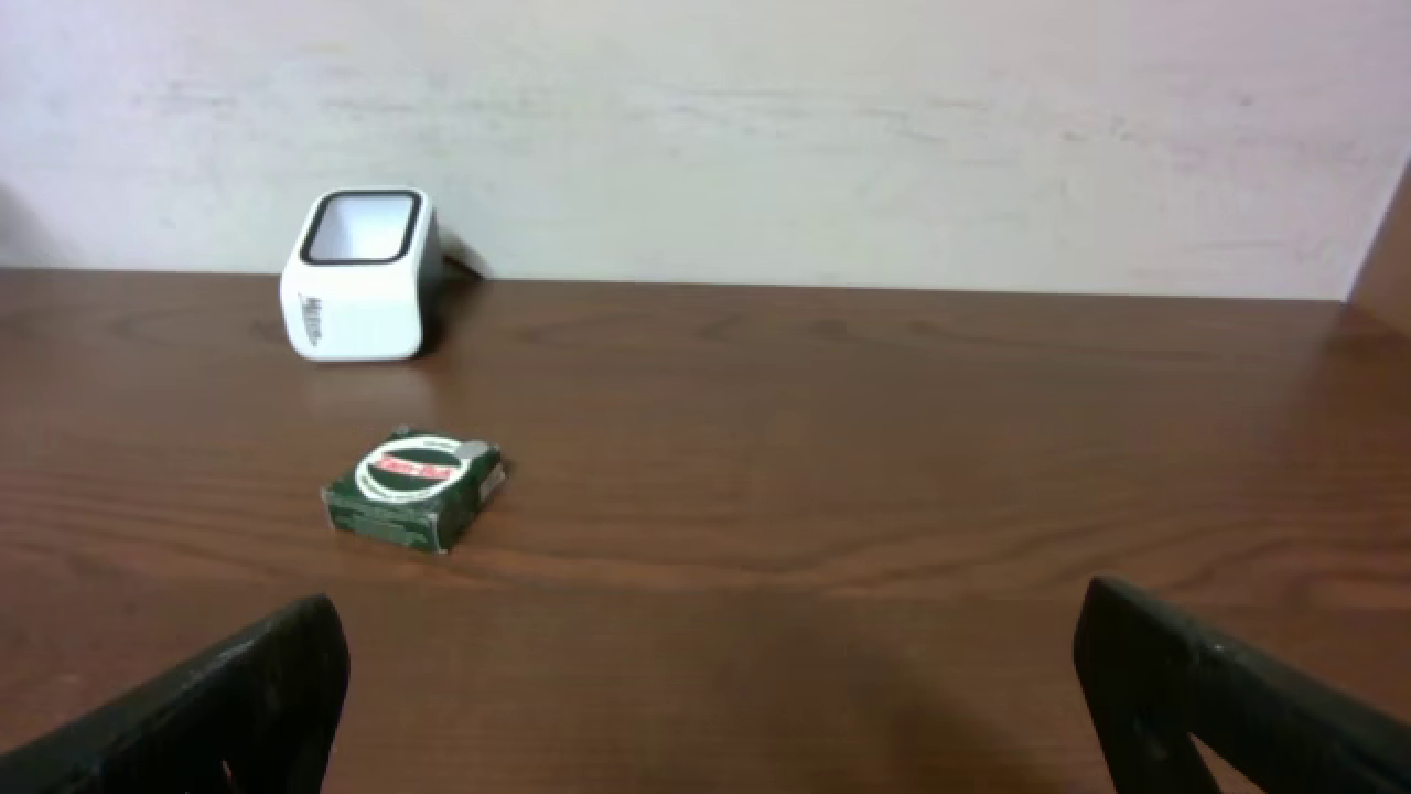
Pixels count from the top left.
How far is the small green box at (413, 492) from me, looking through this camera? 0.331 m
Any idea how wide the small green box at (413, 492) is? 0.067 m
